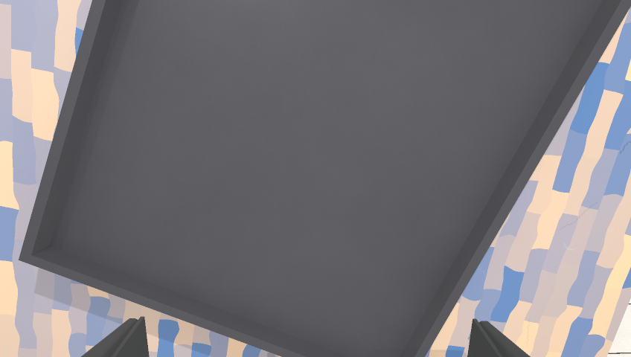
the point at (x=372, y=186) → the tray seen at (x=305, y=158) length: 3.0 cm
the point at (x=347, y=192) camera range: 15.3 cm
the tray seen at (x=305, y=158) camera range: 15.0 cm
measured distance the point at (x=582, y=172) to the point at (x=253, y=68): 14.5 cm
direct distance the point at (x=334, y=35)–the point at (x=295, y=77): 2.2 cm
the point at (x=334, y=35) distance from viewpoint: 13.9 cm
